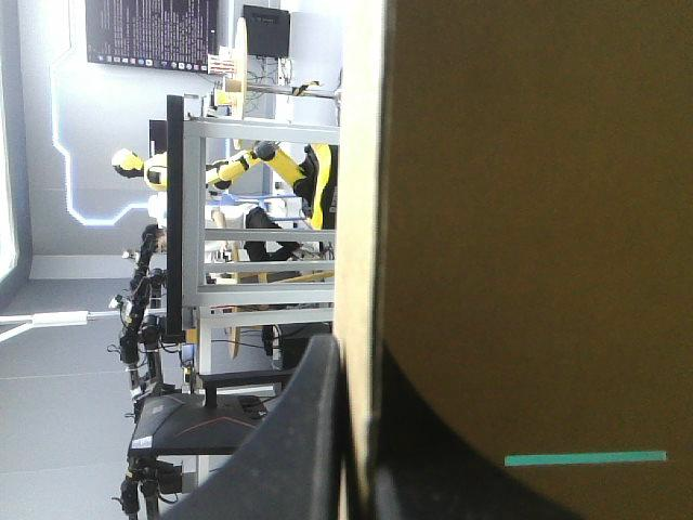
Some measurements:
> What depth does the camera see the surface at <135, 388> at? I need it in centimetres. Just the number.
236.0
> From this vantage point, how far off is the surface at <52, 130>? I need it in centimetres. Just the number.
522.9
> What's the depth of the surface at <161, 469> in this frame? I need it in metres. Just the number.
2.056
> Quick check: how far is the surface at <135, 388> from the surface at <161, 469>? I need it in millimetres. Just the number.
433
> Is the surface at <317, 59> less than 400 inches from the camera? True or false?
true
